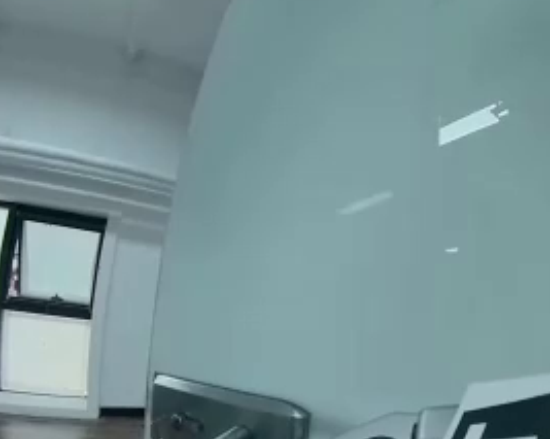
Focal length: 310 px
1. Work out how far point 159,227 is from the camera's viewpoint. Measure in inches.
106.0in
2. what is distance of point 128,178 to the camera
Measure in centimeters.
240.4cm
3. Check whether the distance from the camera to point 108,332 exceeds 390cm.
No
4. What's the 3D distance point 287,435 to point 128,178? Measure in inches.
99.5in
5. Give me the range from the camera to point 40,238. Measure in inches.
95.3in
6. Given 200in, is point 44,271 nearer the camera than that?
Yes
